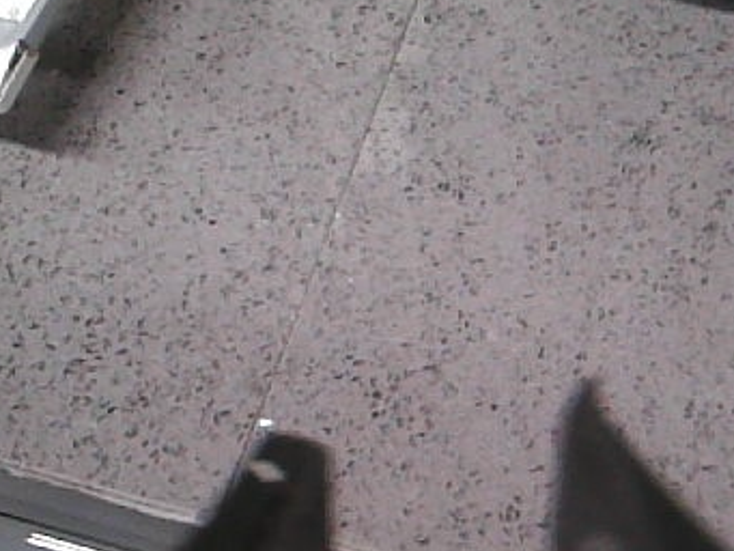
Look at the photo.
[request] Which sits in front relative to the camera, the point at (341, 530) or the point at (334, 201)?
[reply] The point at (341, 530)
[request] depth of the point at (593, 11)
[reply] 0.348 metres
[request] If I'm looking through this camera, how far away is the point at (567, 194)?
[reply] 0.316 metres
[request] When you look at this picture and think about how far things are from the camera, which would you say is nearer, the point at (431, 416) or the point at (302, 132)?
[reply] The point at (431, 416)
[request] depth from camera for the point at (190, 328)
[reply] 0.303 metres
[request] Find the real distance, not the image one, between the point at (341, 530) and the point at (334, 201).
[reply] 0.098 metres
